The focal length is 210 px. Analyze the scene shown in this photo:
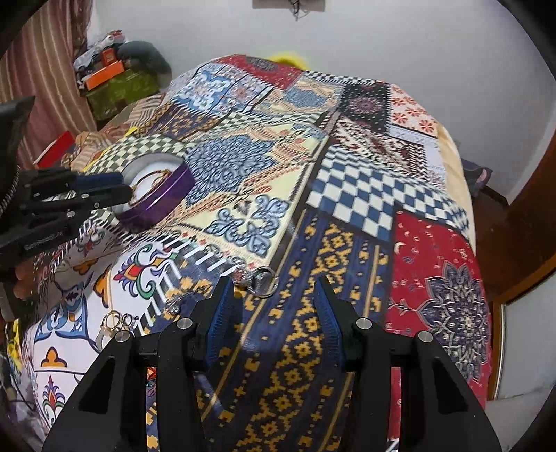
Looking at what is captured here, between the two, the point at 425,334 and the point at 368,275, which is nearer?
the point at 425,334

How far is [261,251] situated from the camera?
15.3 cm

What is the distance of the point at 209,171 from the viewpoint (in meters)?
0.238

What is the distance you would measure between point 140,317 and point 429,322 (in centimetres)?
21.5

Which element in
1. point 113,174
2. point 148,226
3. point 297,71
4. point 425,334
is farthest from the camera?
point 297,71

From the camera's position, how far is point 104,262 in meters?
0.178

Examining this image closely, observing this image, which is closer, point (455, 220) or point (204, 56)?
point (455, 220)

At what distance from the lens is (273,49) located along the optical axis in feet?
3.126

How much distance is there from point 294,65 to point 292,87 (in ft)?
2.559

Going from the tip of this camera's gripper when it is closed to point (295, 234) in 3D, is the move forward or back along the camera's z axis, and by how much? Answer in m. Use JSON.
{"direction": "forward", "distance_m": 0.033}

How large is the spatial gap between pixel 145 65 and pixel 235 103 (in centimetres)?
135.3

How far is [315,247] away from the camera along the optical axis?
0.163 metres

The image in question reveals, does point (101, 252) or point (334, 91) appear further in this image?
point (334, 91)

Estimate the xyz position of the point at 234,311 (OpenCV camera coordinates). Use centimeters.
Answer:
(-2.3, 5.1, 12.8)

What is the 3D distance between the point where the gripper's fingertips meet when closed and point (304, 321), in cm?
3.0

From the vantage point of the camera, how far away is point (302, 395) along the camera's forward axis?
0.096 m

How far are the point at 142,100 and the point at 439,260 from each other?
4.100ft

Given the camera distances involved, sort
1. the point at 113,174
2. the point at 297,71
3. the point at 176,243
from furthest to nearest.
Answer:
the point at 297,71, the point at 113,174, the point at 176,243

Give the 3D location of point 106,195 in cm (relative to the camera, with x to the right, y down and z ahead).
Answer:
(-13.7, -2.9, 13.9)

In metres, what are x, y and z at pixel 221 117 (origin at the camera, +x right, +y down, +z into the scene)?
(-0.104, -0.239, 0.406)

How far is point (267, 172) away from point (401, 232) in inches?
5.56

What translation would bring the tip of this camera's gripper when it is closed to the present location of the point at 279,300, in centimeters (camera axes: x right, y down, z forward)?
(0.4, 1.0, 0.6)

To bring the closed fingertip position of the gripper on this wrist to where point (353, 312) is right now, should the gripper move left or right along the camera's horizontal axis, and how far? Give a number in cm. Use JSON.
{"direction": "right", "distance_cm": 3.6}

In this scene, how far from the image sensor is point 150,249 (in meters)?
0.151

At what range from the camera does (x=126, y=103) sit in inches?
33.60

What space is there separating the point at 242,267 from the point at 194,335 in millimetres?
75

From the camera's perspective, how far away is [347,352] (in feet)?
0.216
